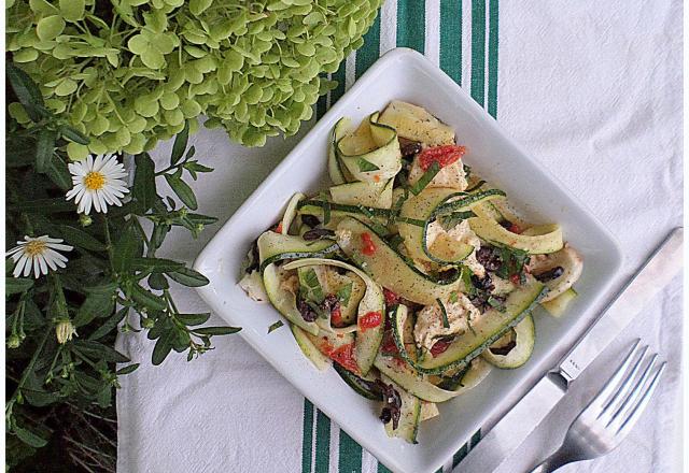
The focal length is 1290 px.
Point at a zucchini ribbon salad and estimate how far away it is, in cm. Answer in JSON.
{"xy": [410, 269], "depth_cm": 81.3}
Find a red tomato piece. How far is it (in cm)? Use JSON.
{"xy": [440, 156], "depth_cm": 81.7}
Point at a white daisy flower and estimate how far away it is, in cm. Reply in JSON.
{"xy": [38, 255], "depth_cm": 72.4}
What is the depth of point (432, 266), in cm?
82.5
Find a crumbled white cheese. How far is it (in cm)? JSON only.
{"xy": [435, 320], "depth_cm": 81.9}
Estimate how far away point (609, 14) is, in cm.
88.8
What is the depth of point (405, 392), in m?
0.839
